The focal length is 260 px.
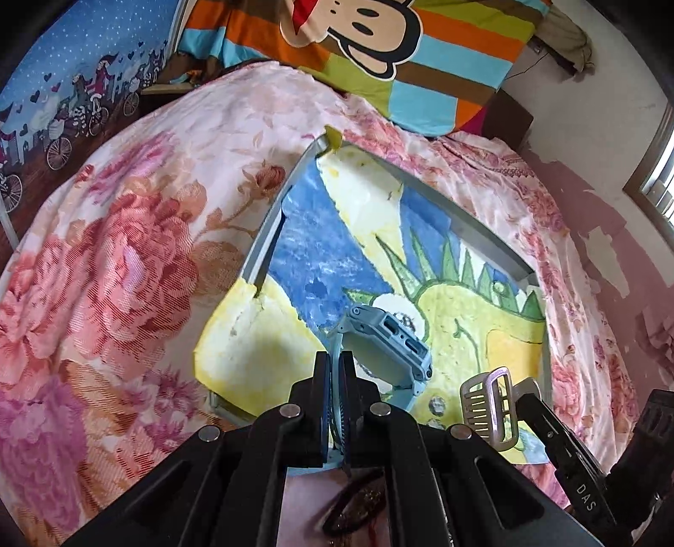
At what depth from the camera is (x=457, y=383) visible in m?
0.200

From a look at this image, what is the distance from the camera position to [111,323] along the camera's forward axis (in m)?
0.124

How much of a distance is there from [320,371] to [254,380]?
5.5cm

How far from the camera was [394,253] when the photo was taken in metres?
0.237

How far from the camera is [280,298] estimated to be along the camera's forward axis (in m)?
0.161

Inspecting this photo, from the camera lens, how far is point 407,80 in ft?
2.864

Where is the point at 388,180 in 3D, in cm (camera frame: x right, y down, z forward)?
(5.4, -9.9, 25.8)

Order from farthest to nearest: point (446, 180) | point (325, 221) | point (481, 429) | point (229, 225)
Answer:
point (446, 180) > point (325, 221) > point (229, 225) > point (481, 429)

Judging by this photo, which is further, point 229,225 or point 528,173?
point 528,173

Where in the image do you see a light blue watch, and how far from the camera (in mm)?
[389, 341], 124 mm

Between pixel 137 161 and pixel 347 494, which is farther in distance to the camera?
pixel 137 161

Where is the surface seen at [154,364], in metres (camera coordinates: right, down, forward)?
(-0.116, 0.055, 0.129)

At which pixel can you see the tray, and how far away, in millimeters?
(269, 235), 167 millimeters

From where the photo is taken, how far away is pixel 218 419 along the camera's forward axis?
0.416ft

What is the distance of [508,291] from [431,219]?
14.8cm

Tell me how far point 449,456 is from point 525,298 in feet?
1.098

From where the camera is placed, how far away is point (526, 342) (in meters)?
0.265

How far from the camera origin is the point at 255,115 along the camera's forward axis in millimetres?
259

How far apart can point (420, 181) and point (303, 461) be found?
0.885 feet

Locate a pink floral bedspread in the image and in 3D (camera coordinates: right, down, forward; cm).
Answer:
[125, 261], at (-15.7, -1.3, 14.7)
